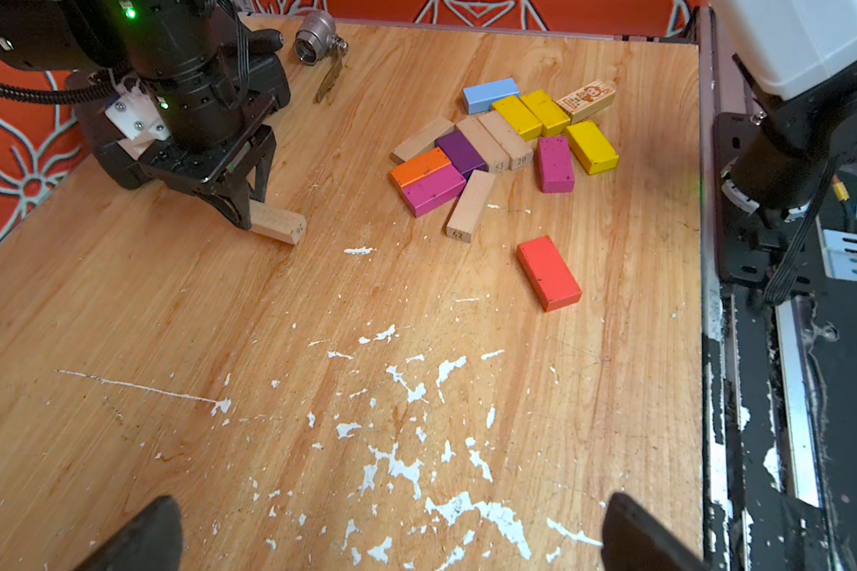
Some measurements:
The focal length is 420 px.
lateral move to align with the plain block located at (473, 200) (metres; use signs: + is right) = 0.08
lateral move to align with the red block located at (548, 274) (metres; count right as positive) = 0.13
the red block located at (548, 274) forward offset from fingertips along the gripper's pointing direction (metres) = 0.26
remaining fingertip advance to the plain block located at (473, 200) (metres) = 0.34
